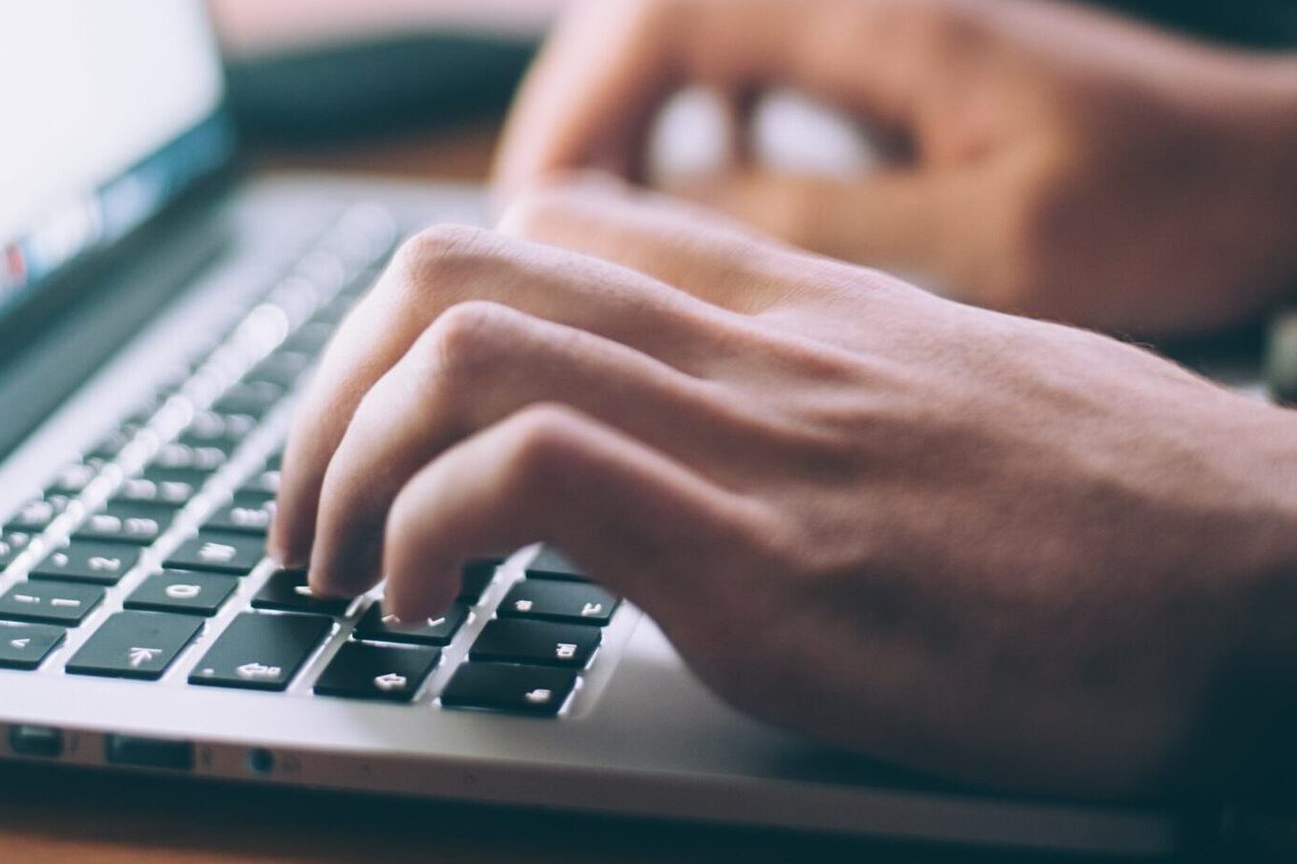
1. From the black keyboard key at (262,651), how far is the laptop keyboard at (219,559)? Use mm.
33 mm
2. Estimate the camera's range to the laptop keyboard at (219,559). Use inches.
14.4 in
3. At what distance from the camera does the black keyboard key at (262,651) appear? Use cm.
33.5 cm
